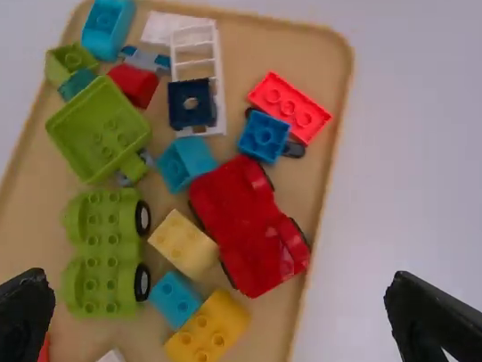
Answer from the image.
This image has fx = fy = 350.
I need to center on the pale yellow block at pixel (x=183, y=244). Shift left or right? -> Left.
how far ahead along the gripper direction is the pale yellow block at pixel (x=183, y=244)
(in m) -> Looks like 0.132 meters.
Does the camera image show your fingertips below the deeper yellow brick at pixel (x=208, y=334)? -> No.
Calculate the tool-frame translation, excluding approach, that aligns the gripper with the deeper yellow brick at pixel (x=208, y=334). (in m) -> It's 0.006 meters left and 0.141 meters down.
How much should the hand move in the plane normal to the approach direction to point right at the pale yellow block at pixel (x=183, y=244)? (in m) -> You'd move 0.024 meters left and 0.092 meters down.
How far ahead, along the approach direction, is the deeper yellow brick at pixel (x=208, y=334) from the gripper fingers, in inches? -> About 3.7 inches, forward only.
